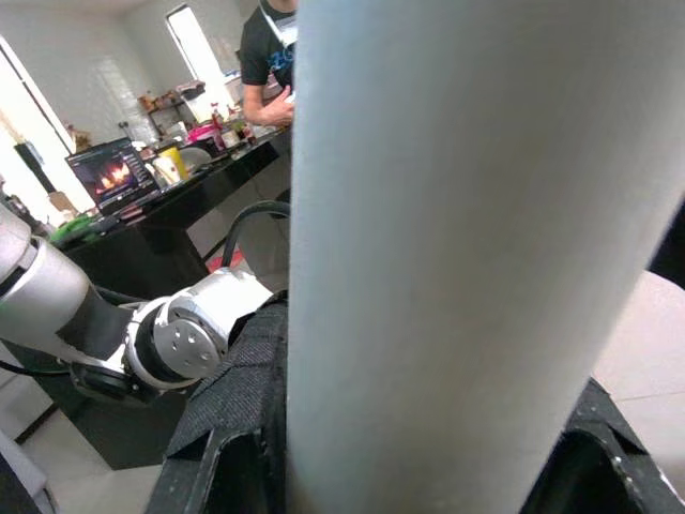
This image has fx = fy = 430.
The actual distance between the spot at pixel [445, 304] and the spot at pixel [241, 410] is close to 3.4 cm.
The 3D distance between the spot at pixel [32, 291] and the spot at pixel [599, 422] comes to 30.4 cm.
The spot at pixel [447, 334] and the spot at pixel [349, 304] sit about 1.2 cm from each other.
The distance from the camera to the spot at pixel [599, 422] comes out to 6.3 cm.
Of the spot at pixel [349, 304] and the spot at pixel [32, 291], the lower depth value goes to the spot at pixel [349, 304].
